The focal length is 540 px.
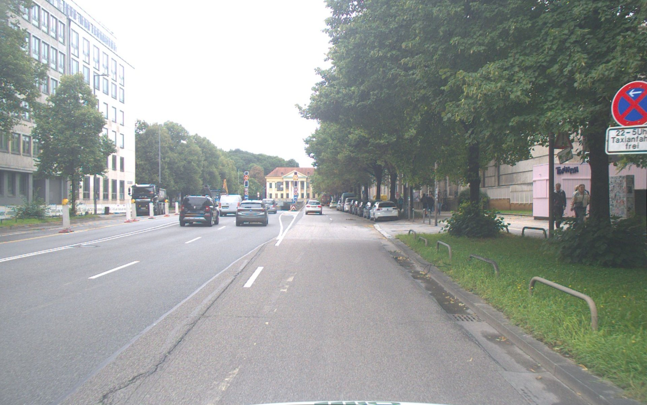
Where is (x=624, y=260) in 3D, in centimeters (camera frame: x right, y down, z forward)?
(544, 107, 1001)

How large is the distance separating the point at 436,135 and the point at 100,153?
36.2m

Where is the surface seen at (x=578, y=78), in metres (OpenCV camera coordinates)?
(3.35, -1.53, 7.28)

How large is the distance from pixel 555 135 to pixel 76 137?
43911 mm

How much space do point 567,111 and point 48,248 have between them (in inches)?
598

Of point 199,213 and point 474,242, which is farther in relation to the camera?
point 199,213

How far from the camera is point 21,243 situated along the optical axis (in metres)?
19.6

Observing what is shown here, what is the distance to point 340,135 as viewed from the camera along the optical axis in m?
40.5

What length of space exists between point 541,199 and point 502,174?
27064 millimetres

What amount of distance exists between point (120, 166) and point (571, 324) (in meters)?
75.0

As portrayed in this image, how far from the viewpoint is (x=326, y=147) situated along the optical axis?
41.2 metres

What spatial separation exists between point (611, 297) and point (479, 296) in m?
2.09

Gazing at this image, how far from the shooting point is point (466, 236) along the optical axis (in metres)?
18.7

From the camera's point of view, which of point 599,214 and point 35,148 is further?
point 35,148

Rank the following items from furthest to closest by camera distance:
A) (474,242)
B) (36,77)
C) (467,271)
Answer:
(36,77) > (474,242) > (467,271)

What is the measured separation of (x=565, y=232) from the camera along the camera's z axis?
37.5 feet

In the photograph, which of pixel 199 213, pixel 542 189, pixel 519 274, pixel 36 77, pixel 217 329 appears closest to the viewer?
pixel 217 329

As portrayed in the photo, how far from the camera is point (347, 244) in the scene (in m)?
19.4

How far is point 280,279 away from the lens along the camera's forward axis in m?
10.7

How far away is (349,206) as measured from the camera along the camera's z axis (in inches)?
2828

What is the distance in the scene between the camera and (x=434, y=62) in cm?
1028

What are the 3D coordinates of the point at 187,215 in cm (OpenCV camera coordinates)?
(-758, 82, 2930)

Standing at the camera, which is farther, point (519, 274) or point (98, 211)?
point (98, 211)
